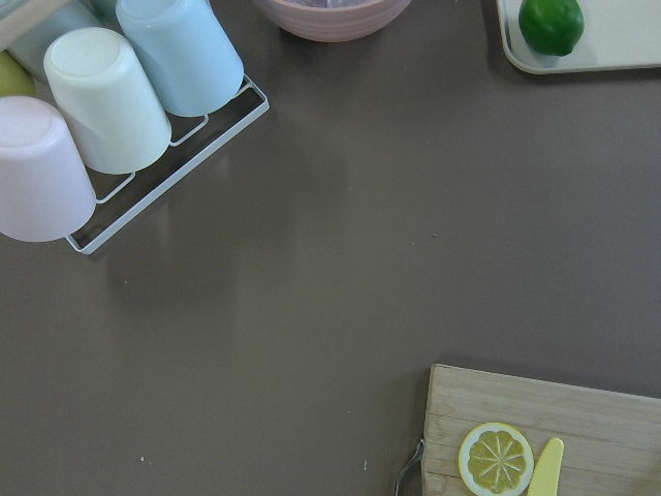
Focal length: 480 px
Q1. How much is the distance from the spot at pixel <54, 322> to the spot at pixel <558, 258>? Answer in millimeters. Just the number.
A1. 457

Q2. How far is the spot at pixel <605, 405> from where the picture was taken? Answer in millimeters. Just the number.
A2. 379

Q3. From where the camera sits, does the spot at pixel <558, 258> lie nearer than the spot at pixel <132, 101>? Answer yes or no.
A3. No.

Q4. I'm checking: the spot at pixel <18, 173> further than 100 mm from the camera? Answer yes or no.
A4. Yes.

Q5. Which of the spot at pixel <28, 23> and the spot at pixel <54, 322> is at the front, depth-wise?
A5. spot at pixel <28, 23>

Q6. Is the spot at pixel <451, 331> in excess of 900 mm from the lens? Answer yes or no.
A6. No.

